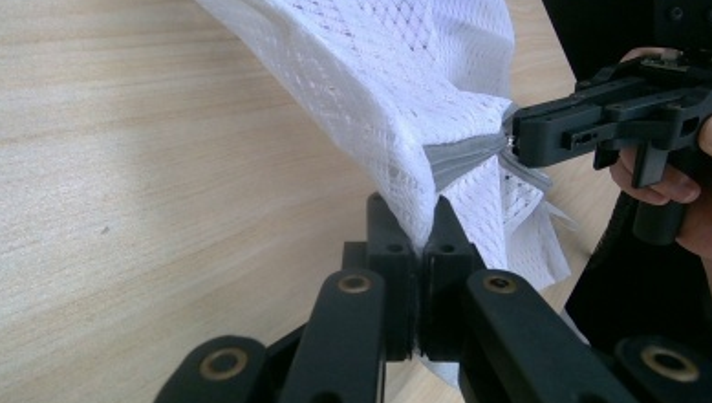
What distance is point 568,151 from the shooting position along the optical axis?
18.7 cm

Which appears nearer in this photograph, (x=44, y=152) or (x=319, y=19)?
(x=44, y=152)

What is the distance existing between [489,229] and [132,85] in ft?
0.505

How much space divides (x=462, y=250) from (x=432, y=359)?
2.4 cm

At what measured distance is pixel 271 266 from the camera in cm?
15.0

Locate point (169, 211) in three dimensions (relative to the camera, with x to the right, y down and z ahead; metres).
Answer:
(-0.061, 0.003, 0.130)

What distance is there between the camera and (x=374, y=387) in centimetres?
5.0

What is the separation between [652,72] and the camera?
0.206 metres

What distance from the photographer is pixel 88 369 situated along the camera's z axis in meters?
0.108

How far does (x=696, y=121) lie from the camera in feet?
0.581

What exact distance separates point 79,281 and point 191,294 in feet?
0.100

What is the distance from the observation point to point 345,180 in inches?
7.26

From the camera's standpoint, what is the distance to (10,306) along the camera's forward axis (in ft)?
0.330

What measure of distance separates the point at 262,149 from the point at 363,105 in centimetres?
7.4

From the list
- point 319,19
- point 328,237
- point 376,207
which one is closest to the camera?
point 376,207

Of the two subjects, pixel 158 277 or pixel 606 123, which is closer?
pixel 158 277

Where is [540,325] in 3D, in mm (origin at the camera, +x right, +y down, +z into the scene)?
(28, 19, 60)
